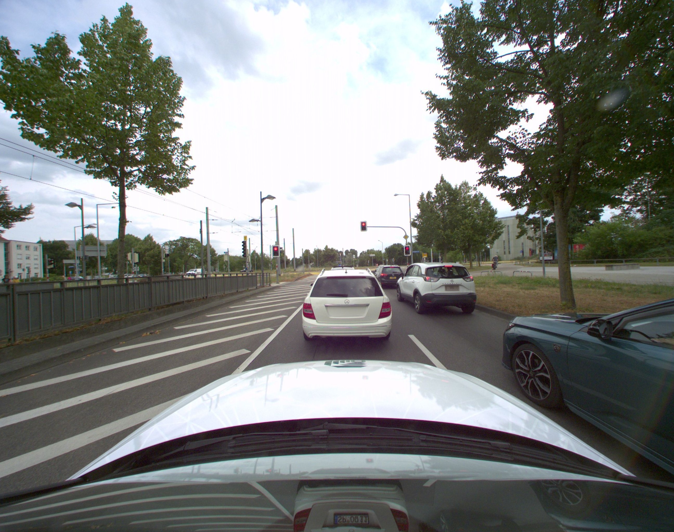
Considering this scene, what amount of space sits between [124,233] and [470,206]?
32229mm

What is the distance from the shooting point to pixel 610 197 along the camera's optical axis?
6377mm

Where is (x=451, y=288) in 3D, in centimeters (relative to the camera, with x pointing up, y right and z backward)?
(-68, 320, -735)

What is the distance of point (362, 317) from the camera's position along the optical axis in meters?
4.36

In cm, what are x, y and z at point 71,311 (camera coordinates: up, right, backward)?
(-90, -527, -493)

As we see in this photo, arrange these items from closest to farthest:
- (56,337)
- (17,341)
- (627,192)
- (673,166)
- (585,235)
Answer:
(17,341)
(56,337)
(673,166)
(627,192)
(585,235)

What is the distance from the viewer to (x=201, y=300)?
917 centimetres

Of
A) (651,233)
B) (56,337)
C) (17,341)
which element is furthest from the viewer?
(651,233)

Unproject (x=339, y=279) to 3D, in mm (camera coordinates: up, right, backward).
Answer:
(-264, -38, -4532)

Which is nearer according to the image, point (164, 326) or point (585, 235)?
point (164, 326)

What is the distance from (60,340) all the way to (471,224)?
129ft

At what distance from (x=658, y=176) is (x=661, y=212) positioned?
183 feet

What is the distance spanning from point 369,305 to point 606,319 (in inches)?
112

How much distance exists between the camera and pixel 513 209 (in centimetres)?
876

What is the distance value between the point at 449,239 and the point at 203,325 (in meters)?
28.8

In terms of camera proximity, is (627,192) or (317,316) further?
(627,192)

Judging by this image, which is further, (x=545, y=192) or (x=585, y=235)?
(x=585, y=235)

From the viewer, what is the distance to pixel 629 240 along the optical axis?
3420cm

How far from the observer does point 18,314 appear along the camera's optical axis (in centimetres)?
410

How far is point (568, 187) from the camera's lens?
6.52 meters

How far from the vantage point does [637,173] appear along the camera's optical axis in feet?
20.8

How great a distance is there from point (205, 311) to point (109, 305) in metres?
2.79

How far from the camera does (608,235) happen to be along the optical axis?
36.7m
